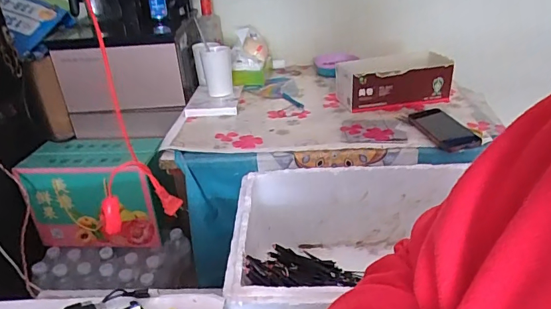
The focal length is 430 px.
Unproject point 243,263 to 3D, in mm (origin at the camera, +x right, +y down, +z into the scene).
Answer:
(-47, 162, 638)

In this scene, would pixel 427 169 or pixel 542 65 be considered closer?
pixel 427 169

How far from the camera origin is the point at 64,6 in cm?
115.3

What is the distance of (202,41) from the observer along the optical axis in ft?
3.888

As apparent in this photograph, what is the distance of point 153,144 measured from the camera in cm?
107.0

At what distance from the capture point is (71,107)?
1126mm

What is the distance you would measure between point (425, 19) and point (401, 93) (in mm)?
406

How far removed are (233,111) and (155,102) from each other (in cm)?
20.0

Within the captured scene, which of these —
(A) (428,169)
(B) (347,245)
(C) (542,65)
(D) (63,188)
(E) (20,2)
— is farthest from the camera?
(C) (542,65)

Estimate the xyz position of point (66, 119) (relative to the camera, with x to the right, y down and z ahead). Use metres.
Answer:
(-0.549, -0.093, 1.141)

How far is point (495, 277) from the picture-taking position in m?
0.237

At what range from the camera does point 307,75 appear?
127.0 cm

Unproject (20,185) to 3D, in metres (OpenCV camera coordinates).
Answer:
(-0.598, 0.074, 1.021)

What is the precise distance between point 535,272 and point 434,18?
124.1 centimetres

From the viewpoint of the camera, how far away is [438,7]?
1266mm

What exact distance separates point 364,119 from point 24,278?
837 millimetres

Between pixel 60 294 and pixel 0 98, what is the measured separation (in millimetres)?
461

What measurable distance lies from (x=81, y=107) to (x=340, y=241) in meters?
0.732

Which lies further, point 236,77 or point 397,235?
point 236,77

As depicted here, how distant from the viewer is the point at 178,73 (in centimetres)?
105.7

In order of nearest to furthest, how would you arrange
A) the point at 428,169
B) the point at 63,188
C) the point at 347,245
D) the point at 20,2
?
the point at 428,169 < the point at 347,245 < the point at 63,188 < the point at 20,2

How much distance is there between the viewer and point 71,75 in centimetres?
106.6
